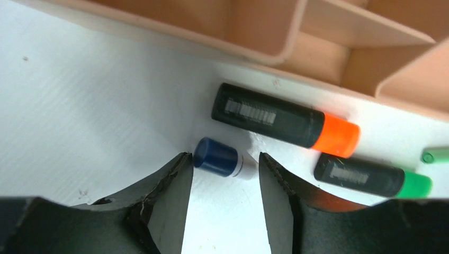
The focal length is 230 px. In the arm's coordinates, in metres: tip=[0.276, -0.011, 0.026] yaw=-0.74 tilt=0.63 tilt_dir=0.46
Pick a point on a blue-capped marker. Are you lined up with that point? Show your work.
Blue-capped marker: pixel (216, 157)
Where the gripper would land if lowered straight down: (225, 157)
Offset right in the image ≈ -0.008 m
Offset up in the image ≈ 0.005 m
Image right, in the arm's axes = (cos(yaw), sin(yaw)) = (cos(-0.74), sin(-0.74)) = (0.738, -0.674)
Image up, in the arm's axes = (-sin(yaw), cos(yaw)) = (0.674, 0.738)
Move = offset right · image right + offset up · image up = -0.008 · (0.738, -0.674) + 0.005 · (0.674, 0.738) = (-0.003, 0.009) m
New position = tip + move = (0.276, -0.011) + (-0.003, 0.009) = (0.273, -0.002) m
Length of the move = √((-0.003)² + 0.009²) = 0.009 m
Lined up (within 0.02 m)? 0.009 < 0.02, so yes
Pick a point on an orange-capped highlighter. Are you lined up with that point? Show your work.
Orange-capped highlighter: pixel (276, 120)
Where the gripper would land if lowered straight down: (225, 157)
Offset right in the image ≈ 0.032 m
Offset up in the image ≈ 0.024 m
Image right, in the arm's axes = (cos(yaw), sin(yaw)) = (cos(-0.74), sin(-0.74)) = (0.738, -0.674)
Image up, in the arm's axes = (-sin(yaw), cos(yaw)) = (0.674, 0.738)
Move = offset right · image right + offset up · image up = 0.032 · (0.738, -0.674) + 0.024 · (0.674, 0.738) = (0.040, -0.004) m
New position = tip + move = (0.276, -0.011) + (0.040, -0.004) = (0.316, -0.015) m
Length of the move = √(0.040² + (-0.004)²) = 0.040 m
Lined up (within 0.02 m)? 0.040 ≥ 0.02, so no
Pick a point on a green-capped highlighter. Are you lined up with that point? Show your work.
Green-capped highlighter: pixel (370, 177)
Where the gripper would land if lowered straight down: (225, 157)
Offset right in the image ≈ 0.114 m
Offset up in the image ≈ -0.025 m
Image right, in the arm's axes = (cos(yaw), sin(yaw)) = (cos(-0.74), sin(-0.74)) = (0.738, -0.674)
Image up, in the arm's axes = (-sin(yaw), cos(yaw)) = (0.674, 0.738)
Move = offset right · image right + offset up · image up = 0.114 · (0.738, -0.674) + (-0.025) · (0.674, 0.738) = (0.067, -0.095) m
New position = tip + move = (0.276, -0.011) + (0.067, -0.095) = (0.343, -0.106) m
Length of the move = √(0.067² + (-0.095)²) = 0.116 m
Lined up (within 0.02 m)? 0.116 ≥ 0.02, so no
